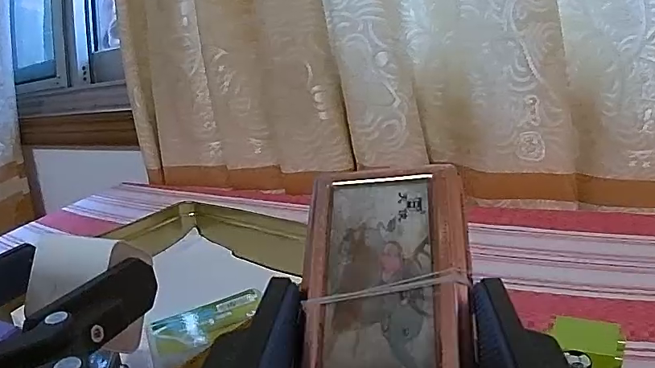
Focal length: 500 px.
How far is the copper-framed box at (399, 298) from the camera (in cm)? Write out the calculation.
Physical size: about 4.0 cm
Edge pixels: (304, 298), (468, 298)
Size in pixels = 468 - 304 = 164 px
Depth = focal length * physical size / size in pixels = 500 * 4.0 / 164 = 12.2 cm
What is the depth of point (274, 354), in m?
0.092
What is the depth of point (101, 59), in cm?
86.9
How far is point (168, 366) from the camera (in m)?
0.227
